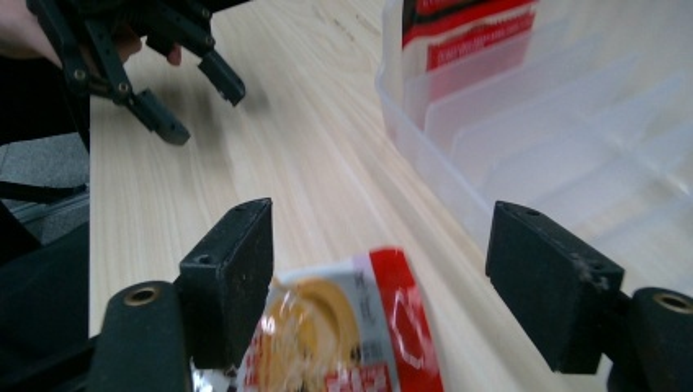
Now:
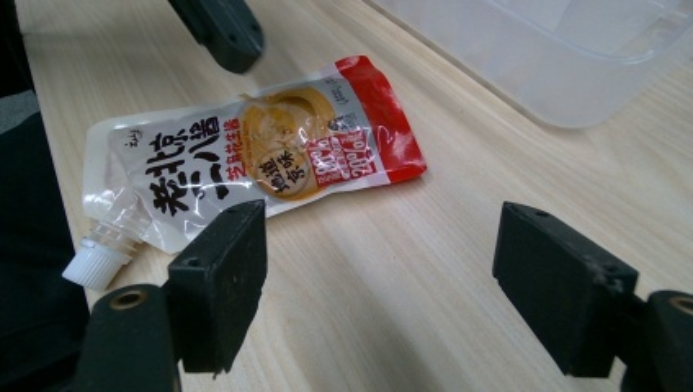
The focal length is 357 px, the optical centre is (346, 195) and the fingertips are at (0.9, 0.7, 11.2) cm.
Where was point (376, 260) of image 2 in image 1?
out of view
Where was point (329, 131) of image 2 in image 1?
[351, 361]
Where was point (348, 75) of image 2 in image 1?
[380, 279]
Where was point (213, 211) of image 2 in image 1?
out of view
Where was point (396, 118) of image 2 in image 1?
[423, 344]
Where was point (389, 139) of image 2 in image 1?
[414, 369]
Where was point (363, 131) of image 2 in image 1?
[386, 365]
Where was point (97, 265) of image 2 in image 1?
out of view
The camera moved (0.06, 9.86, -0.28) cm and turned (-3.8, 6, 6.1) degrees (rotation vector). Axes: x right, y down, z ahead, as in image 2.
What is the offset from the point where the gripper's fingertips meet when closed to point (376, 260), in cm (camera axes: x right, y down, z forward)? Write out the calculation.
Match in image 1: out of view, so can't triangulate
Estimated depth ≈ 15.6 cm
Right of the camera = (x − centre x) × depth ÷ focal length = (376 − 346) × 15.6 ÷ 357 = 1.3 cm
Down from the camera = (y − centre y) × depth ÷ focal length = (260 − 195) × 15.6 ÷ 357 = 2.8 cm
Offset = (right, down, depth) − fingertips = (1.3, 2.8, 15.6) − (0.9, 0.7, 11.2) = (0.4, 2.1, 4.4) cm
If I closed now, would that point be between the fingertips? no
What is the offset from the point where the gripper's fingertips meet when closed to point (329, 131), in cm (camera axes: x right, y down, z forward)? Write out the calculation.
Match in image 1: (351, 361)
Lens distortion: small
Without the rotation = (351, 361) rotated by (3.8, -6, -6.1) degrees = (330, 334)
Shift in y = 334 − 131 = 203 px
Pixels from centre = 334 − 195 = 139 px
Depth = (focal length × move down − pixels from centre × move ahead) ÷ shift = (357 × 9.86 − 139 × (-0.28)) ÷ 203 = (3520.02 − (-38.92)) ÷ 203 = 3558.94 ÷ 203 = 17.5 cm
Right of the camera = (x − centre x) × depth ÷ focal length = (329 − 346) × 17.5 ÷ 357 = -0.8 cm
Down from the camera = (y − centre y) × depth ÷ focal length = (131 − 195) × 17.5 ÷ 357 = -3.1 cm
Offset = (right, down, depth) − fingertips = (-0.8, -3.1, 17.5) − (0.9, 0.7, 11.2) = (-1.7, -3.8, 6.3) cm
If I closed now, would that point be between the fingertips? no
